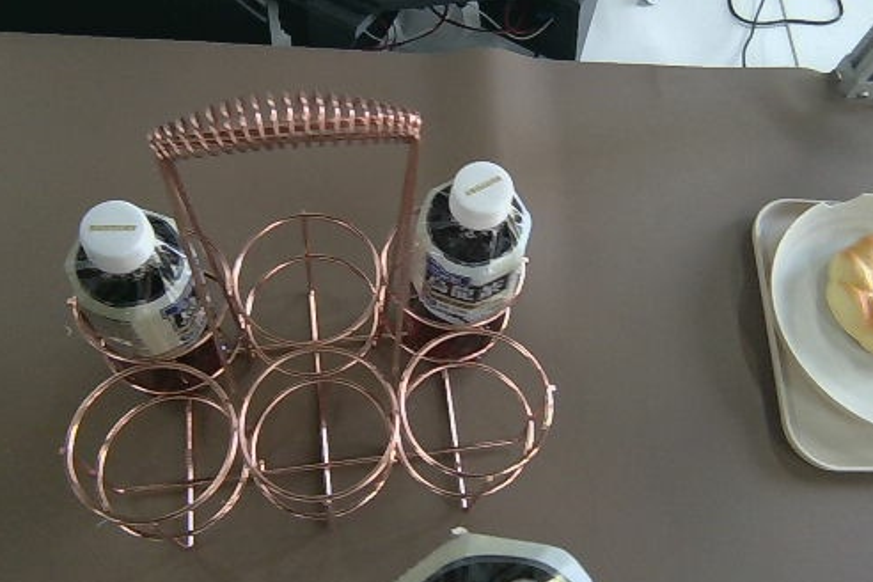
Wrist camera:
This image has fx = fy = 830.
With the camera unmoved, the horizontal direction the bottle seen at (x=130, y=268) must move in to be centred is right.
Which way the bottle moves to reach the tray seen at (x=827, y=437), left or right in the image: right.
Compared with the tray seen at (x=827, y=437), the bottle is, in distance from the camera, closer.
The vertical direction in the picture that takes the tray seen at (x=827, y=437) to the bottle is up.
